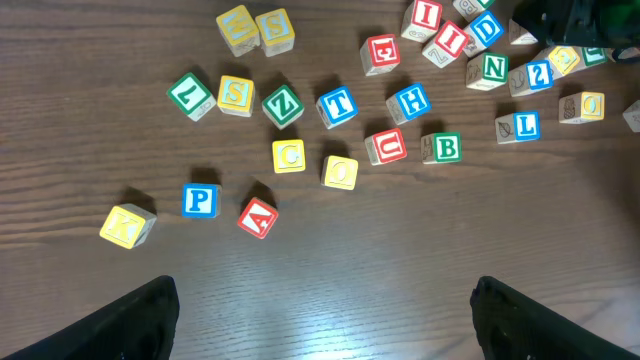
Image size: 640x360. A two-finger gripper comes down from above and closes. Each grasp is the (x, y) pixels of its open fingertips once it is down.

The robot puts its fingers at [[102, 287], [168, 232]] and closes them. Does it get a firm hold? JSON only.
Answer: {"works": false, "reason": "slips"}

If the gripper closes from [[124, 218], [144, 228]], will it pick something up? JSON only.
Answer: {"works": false, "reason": "too_narrow"}

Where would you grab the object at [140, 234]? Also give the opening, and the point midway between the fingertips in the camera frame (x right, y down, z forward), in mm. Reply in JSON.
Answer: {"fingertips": [[108, 211], [160, 235]], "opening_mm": 53, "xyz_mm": [-183, 42, 313]}

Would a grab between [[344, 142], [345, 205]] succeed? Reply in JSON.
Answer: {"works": true}

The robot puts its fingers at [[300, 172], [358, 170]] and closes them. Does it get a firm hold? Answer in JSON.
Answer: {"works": false, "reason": "blocked"}

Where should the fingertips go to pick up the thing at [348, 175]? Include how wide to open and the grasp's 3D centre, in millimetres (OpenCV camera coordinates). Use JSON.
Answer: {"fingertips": [[312, 170], [361, 176]], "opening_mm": 52, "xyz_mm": [15, -7, 342]}

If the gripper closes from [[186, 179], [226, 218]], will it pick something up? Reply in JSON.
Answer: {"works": true}

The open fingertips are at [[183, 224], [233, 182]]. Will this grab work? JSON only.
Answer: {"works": true}

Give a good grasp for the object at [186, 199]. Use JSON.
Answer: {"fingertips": [[177, 199], [232, 199]]}

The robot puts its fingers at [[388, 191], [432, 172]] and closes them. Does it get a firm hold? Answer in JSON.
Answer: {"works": false, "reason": "finger_hits_object"}

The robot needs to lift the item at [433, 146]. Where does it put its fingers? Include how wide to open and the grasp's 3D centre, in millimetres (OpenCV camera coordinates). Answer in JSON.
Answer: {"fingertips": [[434, 116], [434, 181]], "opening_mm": 72, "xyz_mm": [123, -34, 358]}

